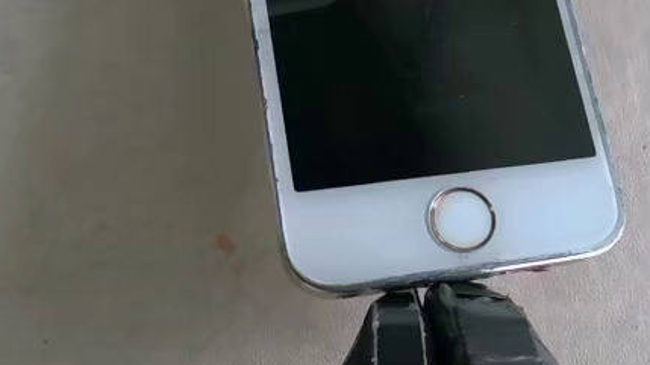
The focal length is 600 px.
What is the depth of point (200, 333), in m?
0.11
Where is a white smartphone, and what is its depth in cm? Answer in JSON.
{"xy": [435, 120], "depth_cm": 9.6}
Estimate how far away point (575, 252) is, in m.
0.10
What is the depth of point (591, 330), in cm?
11.6
